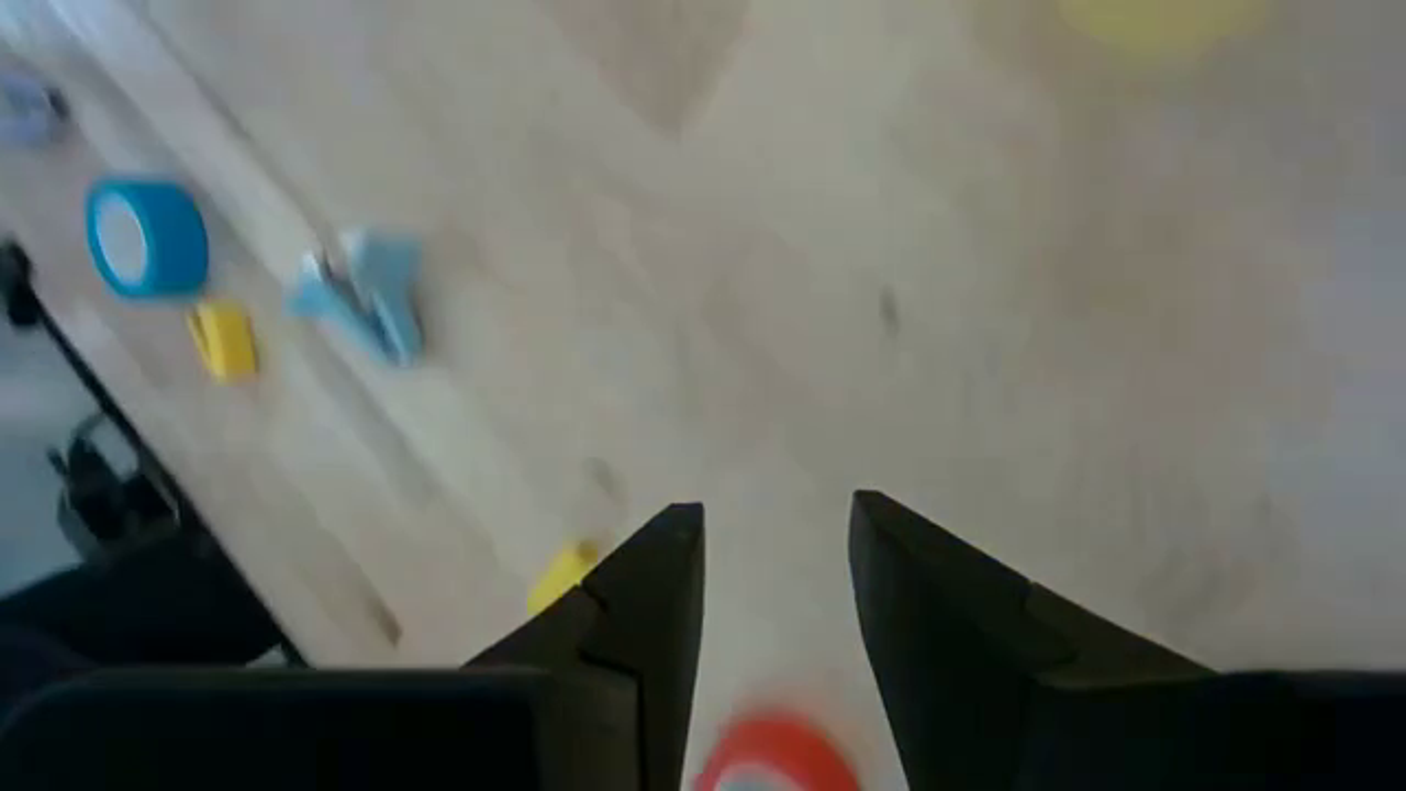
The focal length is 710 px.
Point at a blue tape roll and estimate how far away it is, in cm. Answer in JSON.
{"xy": [148, 242], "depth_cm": 35.4}
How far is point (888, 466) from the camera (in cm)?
22.9
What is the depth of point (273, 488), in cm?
39.8
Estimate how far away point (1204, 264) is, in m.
0.179
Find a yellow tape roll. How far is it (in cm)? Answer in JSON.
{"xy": [222, 332], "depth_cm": 35.9}
